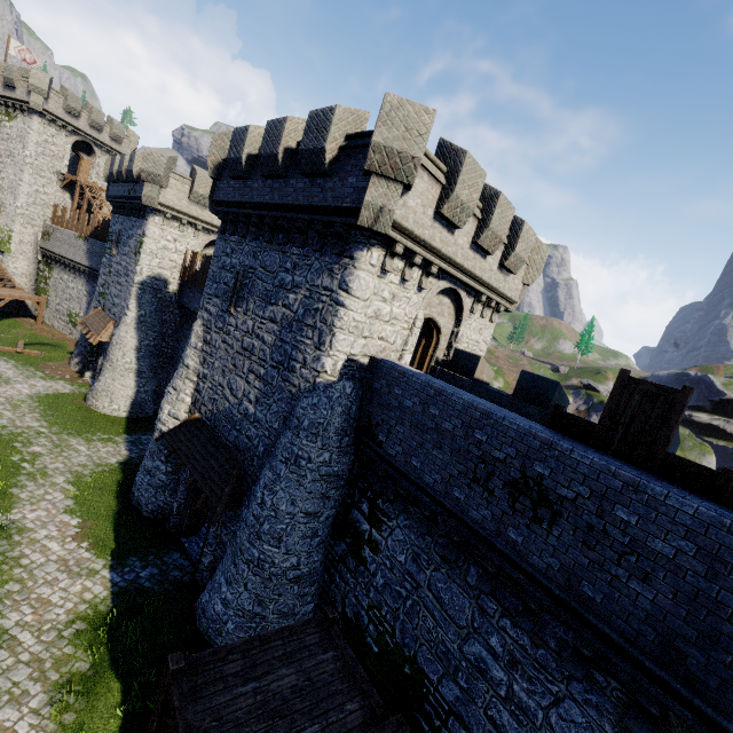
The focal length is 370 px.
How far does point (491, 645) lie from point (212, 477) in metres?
10.1

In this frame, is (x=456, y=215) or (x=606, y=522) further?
(x=456, y=215)

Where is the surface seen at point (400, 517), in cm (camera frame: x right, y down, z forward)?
(97, 434, 1056)

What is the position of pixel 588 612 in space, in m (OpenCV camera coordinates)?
(3.80, 4.21, 6.29)

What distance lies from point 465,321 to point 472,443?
26.1 feet

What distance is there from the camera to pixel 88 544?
1419 cm

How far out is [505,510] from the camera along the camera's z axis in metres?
7.70

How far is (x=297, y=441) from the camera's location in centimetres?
1110

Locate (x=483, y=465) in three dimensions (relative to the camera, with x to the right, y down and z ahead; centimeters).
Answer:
(264, 223, 825)

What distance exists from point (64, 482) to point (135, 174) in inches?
746

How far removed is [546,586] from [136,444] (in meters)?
23.1

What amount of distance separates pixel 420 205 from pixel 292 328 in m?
5.53

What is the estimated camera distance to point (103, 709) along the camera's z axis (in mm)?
9156

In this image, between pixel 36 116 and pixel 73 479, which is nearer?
pixel 73 479

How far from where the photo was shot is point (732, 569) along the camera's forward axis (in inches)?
201

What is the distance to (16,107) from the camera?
115 ft

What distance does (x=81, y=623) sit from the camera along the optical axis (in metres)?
11.3

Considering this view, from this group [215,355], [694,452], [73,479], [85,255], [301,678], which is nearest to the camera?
[301,678]

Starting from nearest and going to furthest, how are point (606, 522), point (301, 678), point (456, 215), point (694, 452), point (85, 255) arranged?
1. point (606, 522)
2. point (301, 678)
3. point (456, 215)
4. point (85, 255)
5. point (694, 452)

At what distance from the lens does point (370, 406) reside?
1157 cm

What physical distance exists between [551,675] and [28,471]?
2178 cm

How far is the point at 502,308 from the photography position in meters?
16.8

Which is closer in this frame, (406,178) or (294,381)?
(406,178)
